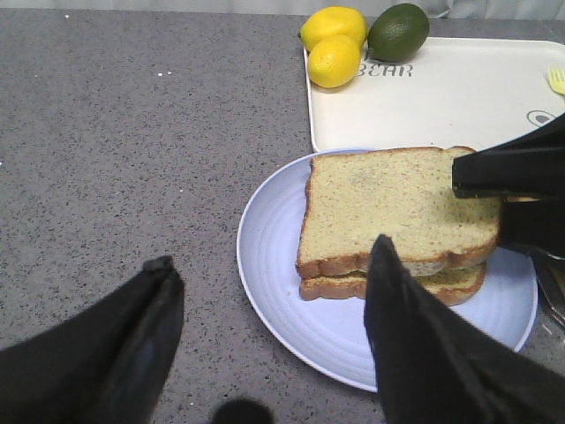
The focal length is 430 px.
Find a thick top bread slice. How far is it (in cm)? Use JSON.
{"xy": [395, 193], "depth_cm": 33.1}
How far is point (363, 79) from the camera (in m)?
0.55
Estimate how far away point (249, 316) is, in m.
0.32
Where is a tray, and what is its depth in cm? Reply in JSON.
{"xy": [478, 93], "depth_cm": 53.5}
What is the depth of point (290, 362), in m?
0.30
